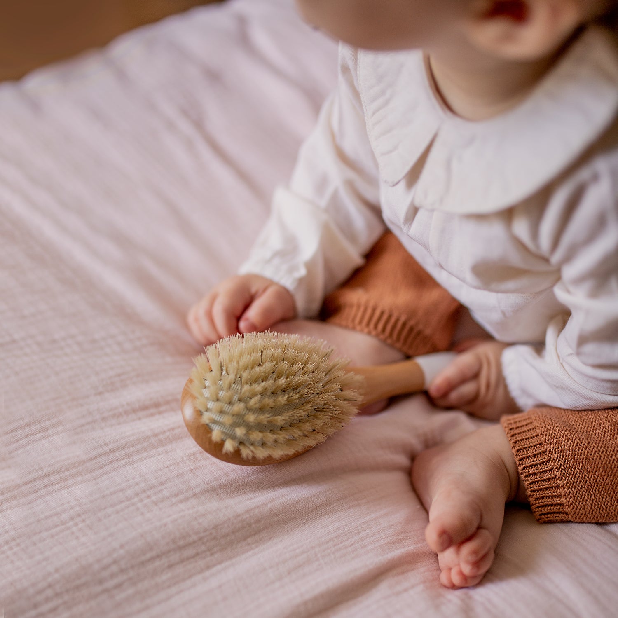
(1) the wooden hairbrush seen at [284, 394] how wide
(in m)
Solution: 0.066
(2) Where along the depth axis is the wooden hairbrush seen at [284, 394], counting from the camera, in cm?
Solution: 49.6
